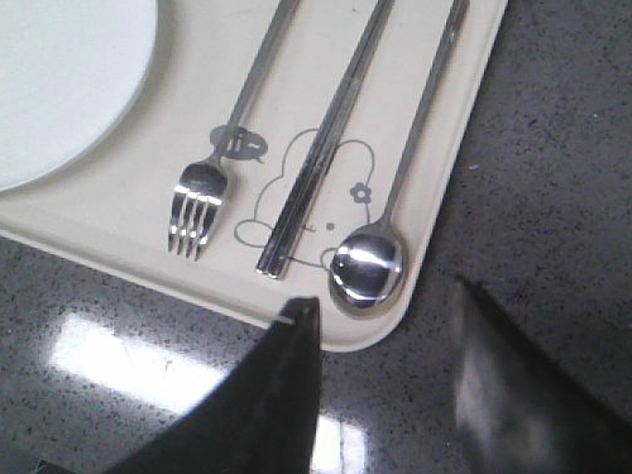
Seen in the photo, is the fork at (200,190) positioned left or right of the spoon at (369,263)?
Left
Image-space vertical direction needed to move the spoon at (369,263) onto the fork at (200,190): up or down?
Up
